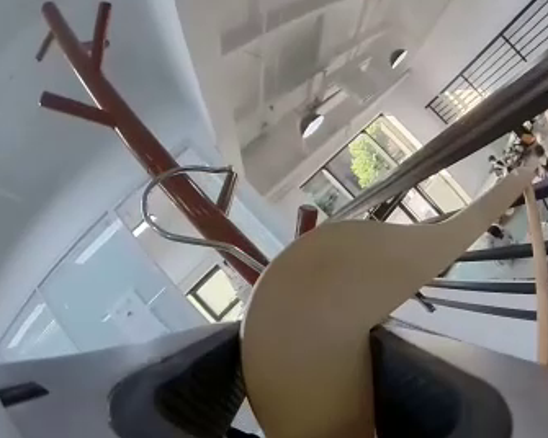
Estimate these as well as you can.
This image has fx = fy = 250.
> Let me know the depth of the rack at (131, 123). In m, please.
0.297 meters or so.
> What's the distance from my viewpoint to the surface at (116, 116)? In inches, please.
Looks like 11.7 inches.
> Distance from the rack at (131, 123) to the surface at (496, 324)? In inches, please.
About 59.4 inches, straight-line.
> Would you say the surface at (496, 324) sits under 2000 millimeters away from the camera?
yes
